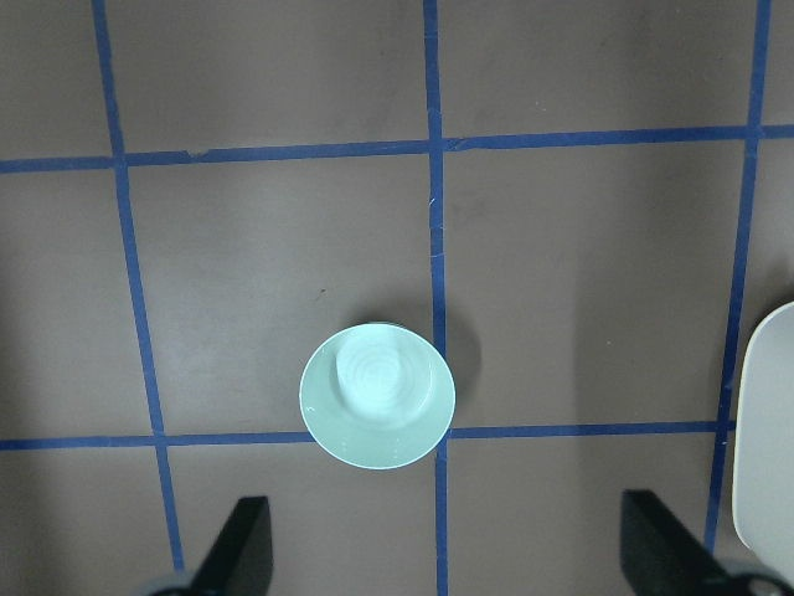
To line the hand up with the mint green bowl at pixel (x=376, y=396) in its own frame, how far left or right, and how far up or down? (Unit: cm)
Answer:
3.2cm to the left and 6.0cm down
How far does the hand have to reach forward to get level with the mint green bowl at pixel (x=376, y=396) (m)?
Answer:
0.319m
